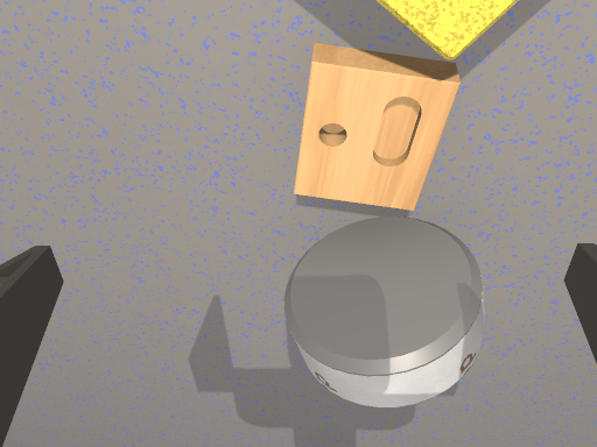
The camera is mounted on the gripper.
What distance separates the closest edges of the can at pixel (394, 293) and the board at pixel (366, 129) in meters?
0.01
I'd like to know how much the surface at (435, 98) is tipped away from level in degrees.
0
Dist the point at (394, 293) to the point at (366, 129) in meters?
0.07
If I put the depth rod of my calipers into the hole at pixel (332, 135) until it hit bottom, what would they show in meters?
0.01
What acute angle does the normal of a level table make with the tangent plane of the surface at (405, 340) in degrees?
0
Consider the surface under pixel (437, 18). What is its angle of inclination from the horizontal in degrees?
0
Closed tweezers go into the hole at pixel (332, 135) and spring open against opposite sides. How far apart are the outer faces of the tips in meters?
0.01
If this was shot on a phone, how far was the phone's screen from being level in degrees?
45
